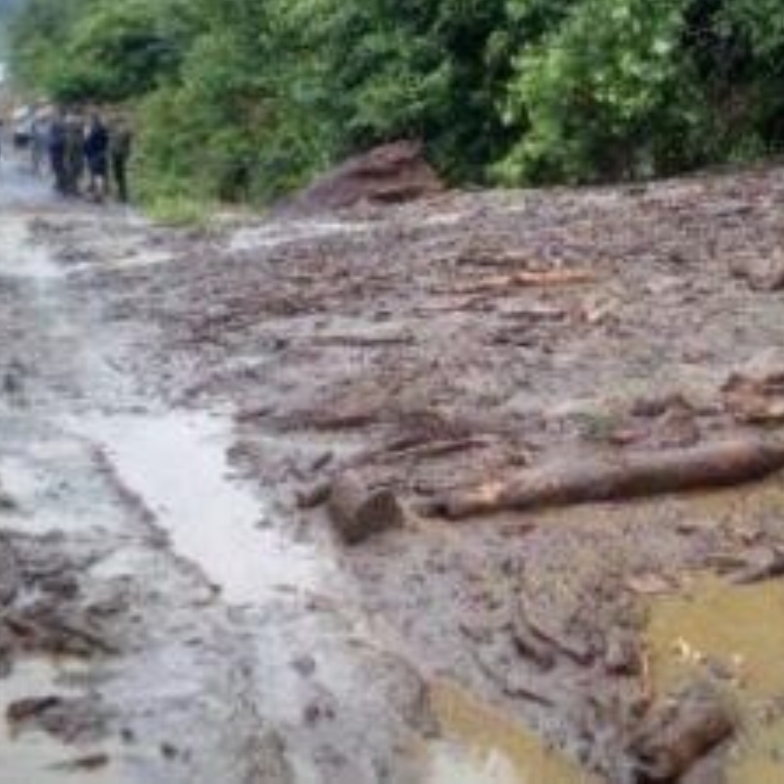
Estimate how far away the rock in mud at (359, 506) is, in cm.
653.1
